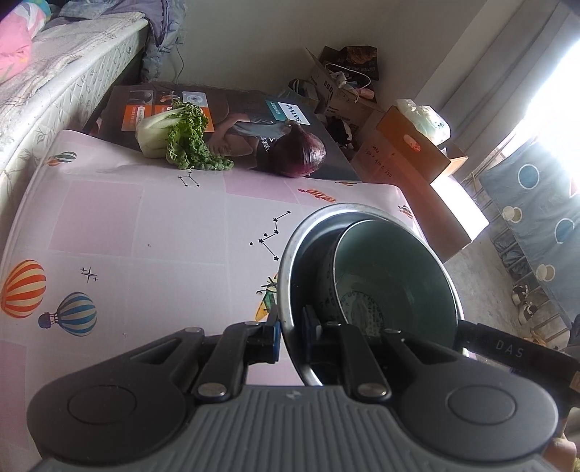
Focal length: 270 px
### Report the depth value at the spot at pixel x=371, y=362.
7.3 centimeters

### farther from camera: the spot at pixel x=485, y=395 than the spot at pixel x=214, y=73? (Y/N)
N

### which one is more distant the spot at pixel x=222, y=197 or the spot at pixel x=504, y=174
The spot at pixel x=504, y=174

### Distance of the spot at pixel x=104, y=112 from the lens?
39.2 centimeters

